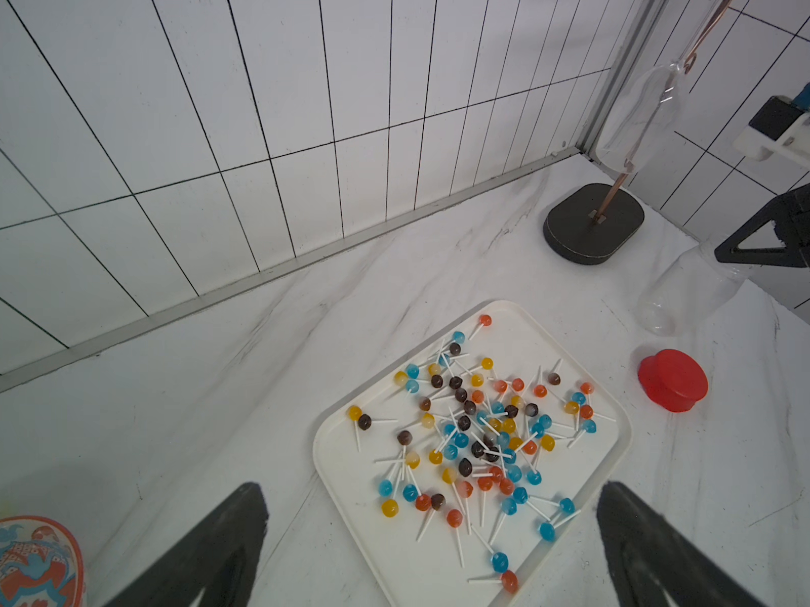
Should you shift left or right to be lined up with the red cap?

right

What's the left-right and up-down distance between where the gripper is pointing and the white tray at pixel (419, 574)? Measure in meters.

left: 0.005, then down: 0.239

lateral delta fingertips to the patterned bowl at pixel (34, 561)
Measure in meters.

left: 0.280

I'd like to know the vertical offset, gripper frame, from my fingers' line to the patterned bowl. Measure in meters.

down: 0.176

how far away is the white tray from the camera in this shot
Measure in meters. Number only.

0.294

